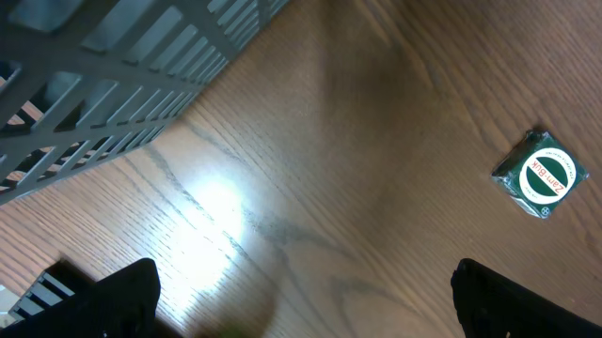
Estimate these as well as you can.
Q1. How long is a straight line from the fingertips to the green packet at (538, 174)? I need it in m. Digits only.
A1. 0.314

